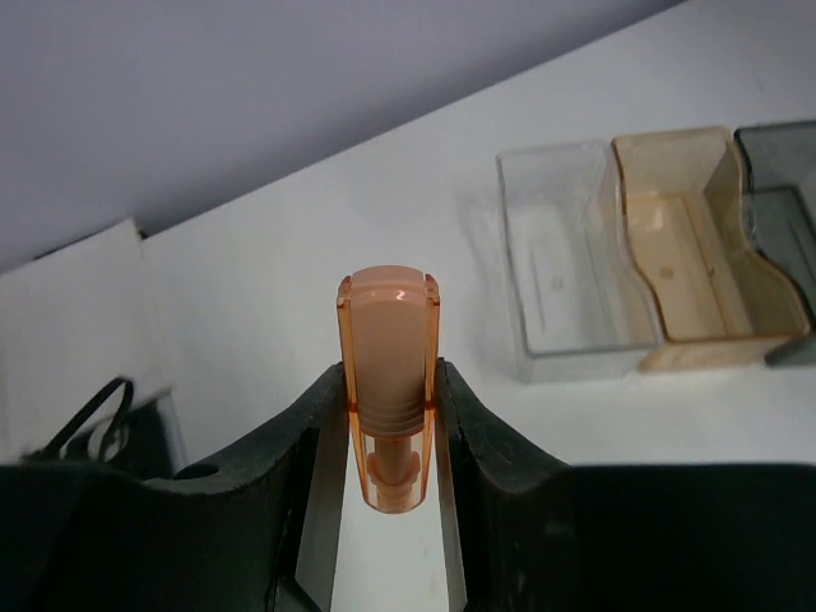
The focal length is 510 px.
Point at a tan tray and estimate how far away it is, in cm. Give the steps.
Position in the image: (729, 306)
Opposite edges: (697, 130), (727, 365)
Span in the image = sqrt((727 - 697)^2 + (365 - 130)^2) = 237 px
Physical span ≈ 16.2 cm
Depth = focal length * physical span / span in the image = 510 * 16.2 / 237 = 34.9 cm
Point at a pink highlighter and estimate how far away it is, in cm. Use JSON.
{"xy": [386, 302], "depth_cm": 12.3}
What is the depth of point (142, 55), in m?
0.349
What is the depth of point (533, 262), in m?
0.386
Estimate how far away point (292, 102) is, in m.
0.428
